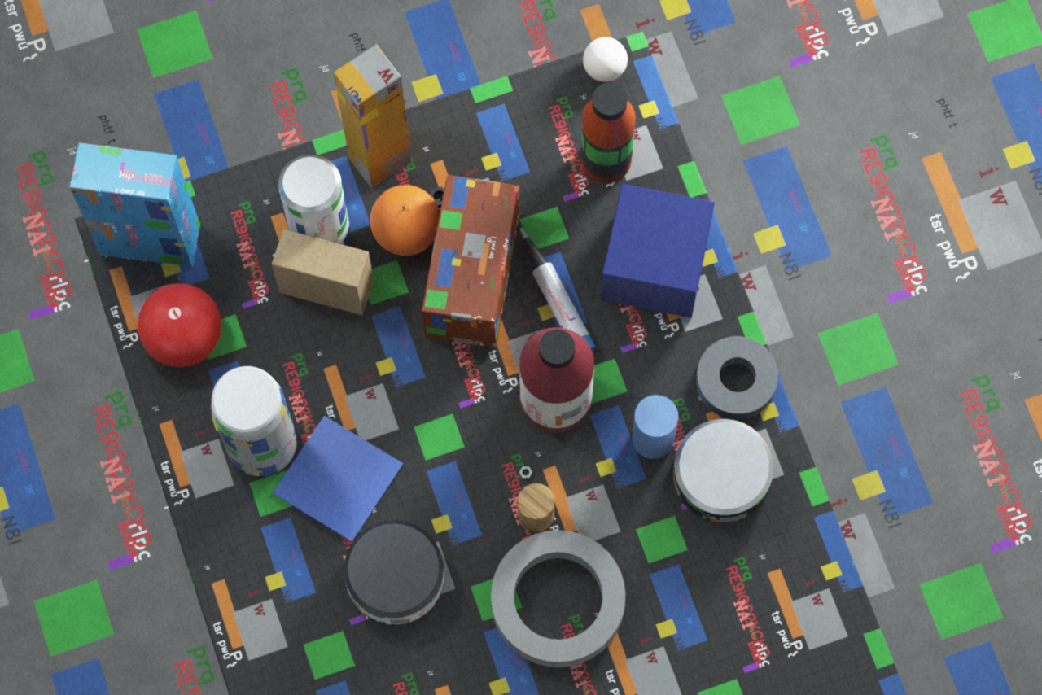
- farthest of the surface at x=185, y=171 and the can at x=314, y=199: surface at x=185, y=171
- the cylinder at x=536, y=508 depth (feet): 7.7
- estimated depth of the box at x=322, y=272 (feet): 7.8
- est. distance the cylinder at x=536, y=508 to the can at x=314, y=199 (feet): 1.1
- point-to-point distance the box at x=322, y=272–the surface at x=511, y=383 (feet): 0.6
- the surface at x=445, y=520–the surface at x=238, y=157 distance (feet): 3.6
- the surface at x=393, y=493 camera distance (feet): 7.9
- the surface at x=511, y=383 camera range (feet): 8.0
